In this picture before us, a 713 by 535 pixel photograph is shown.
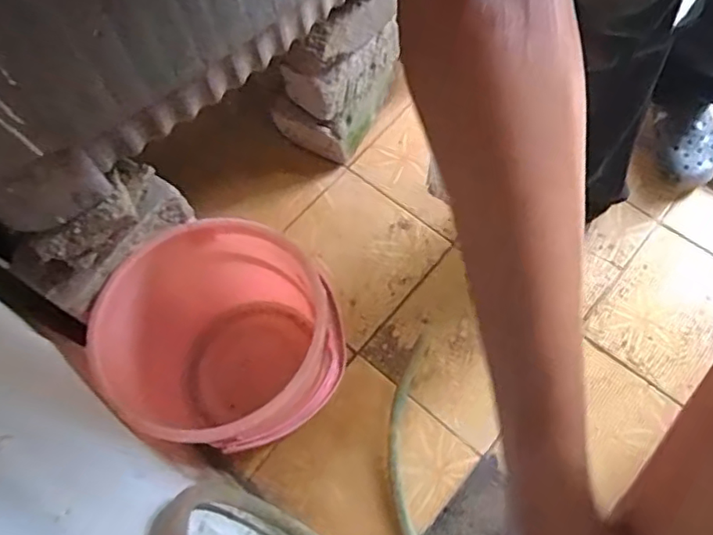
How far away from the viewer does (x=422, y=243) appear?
3.319 ft

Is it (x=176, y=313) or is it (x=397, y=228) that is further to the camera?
(x=397, y=228)

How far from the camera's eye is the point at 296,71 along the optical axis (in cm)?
95.1

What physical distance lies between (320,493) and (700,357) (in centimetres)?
61.4

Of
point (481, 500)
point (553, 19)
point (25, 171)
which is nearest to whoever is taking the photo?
point (553, 19)

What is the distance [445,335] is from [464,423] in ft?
0.459

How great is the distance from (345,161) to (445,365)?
1.352 ft

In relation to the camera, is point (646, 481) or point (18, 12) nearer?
point (646, 481)

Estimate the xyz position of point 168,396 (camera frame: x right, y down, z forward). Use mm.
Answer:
(-260, 181, 865)

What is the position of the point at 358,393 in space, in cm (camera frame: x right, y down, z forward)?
(0.5, 19.5, 92.8)

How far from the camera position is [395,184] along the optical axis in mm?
1060

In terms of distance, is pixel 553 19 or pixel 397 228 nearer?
pixel 553 19

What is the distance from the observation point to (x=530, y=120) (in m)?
0.280

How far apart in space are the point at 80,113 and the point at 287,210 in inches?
19.09

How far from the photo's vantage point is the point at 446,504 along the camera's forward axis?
84.5 centimetres

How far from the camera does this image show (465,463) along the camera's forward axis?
0.863 metres

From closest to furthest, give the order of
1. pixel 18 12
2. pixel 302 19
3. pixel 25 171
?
pixel 18 12 < pixel 25 171 < pixel 302 19

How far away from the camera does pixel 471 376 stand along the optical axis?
911 millimetres

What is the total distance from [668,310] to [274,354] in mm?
630

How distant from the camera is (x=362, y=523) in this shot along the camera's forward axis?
837 millimetres

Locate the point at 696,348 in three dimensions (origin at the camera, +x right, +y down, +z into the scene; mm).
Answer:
(531, 127, 886)

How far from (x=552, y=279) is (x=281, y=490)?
70.7cm

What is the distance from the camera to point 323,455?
90.3 cm
